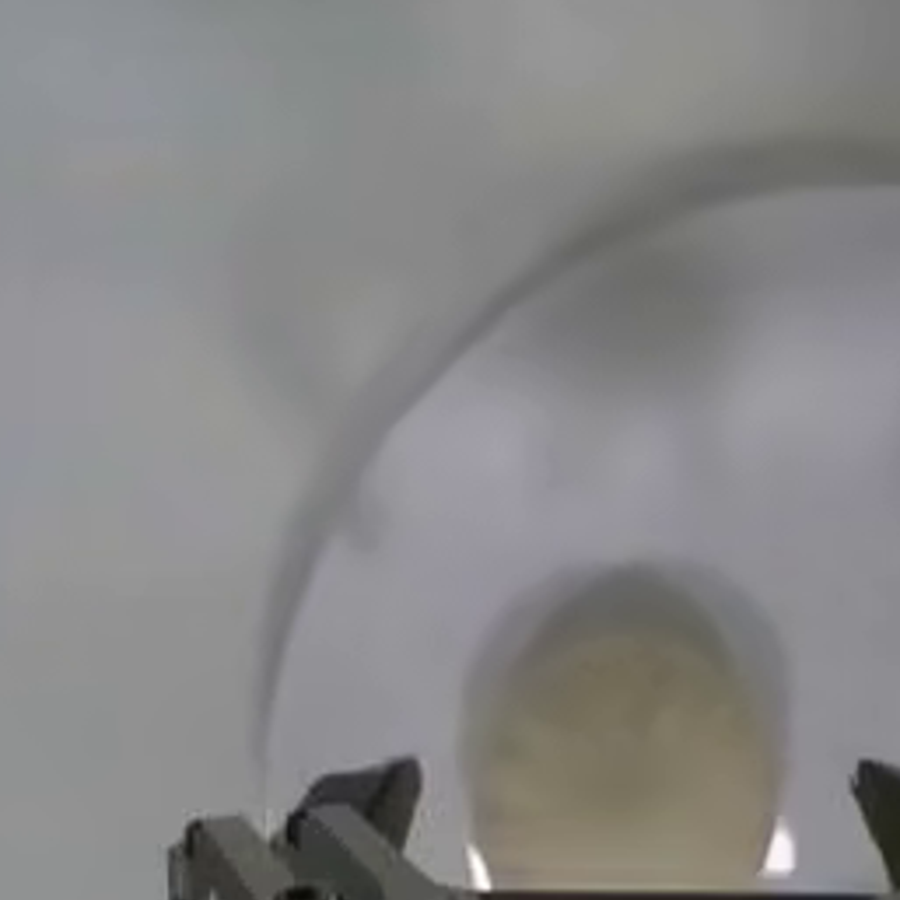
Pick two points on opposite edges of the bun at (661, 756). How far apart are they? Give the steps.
Physical span ≈ 7.9 cm
Edges: (474, 756), (772, 756)
Apparent span = 772 - 474 = 298 px
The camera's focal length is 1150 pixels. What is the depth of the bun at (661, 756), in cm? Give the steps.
Distance = focal length × physical span / apparent span = 1150 × 7.9 / 298 = 30.5 cm
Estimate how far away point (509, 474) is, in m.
0.302
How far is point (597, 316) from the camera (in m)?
0.297
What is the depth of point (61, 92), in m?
0.316
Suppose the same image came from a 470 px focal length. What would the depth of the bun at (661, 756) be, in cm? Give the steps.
Distance = focal length × physical span / apparent span = 470 × 7.9 / 298 = 12.5 cm
